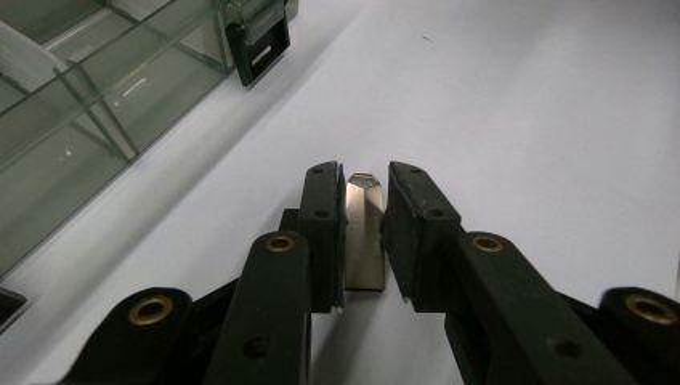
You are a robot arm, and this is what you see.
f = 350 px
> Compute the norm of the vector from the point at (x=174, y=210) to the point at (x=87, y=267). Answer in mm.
27 millimeters
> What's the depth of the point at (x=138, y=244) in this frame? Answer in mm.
104 millimeters
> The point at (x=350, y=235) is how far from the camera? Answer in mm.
99 millimeters
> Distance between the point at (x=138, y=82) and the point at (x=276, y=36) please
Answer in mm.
57 millimeters
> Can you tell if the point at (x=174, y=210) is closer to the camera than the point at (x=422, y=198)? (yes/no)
no
